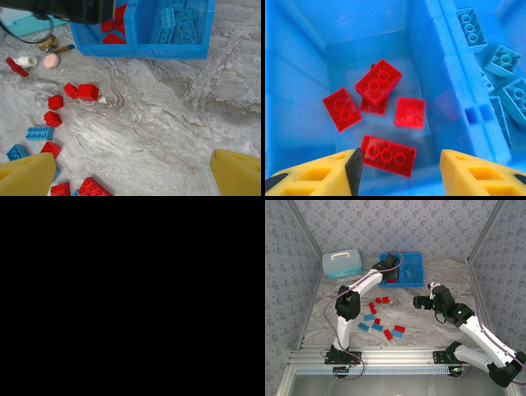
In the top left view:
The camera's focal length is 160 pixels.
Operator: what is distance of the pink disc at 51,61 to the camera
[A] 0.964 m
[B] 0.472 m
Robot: [B]
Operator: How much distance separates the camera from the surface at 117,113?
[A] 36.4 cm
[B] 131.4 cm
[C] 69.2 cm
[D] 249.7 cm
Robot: [A]
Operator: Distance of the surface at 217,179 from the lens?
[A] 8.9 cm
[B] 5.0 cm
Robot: [A]
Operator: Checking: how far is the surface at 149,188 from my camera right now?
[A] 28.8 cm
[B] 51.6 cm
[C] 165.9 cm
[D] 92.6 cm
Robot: [A]
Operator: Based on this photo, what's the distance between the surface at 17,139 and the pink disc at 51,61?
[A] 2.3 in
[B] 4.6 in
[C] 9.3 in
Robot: [C]
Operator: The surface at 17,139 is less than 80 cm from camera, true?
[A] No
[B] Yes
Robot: [B]
